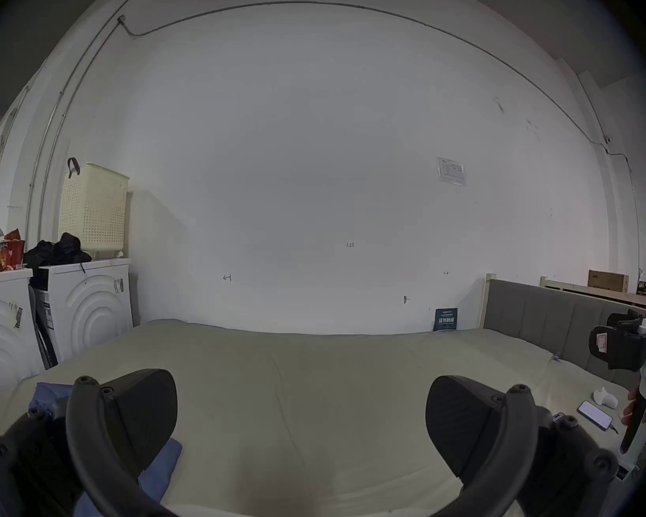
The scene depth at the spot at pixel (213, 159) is 108.7 centimetres.
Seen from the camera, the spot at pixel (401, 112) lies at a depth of 117.9 centimetres.
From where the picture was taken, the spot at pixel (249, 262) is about 111.6 centimetres away.
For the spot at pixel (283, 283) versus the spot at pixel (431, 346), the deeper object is the spot at pixel (283, 283).
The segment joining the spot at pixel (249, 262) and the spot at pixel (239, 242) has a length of 11.6 centimetres.
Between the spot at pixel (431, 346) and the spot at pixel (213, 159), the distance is 149.7 centimetres.
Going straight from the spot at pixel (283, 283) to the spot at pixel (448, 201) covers 109.2 centimetres.
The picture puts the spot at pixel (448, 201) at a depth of 121.8 centimetres.
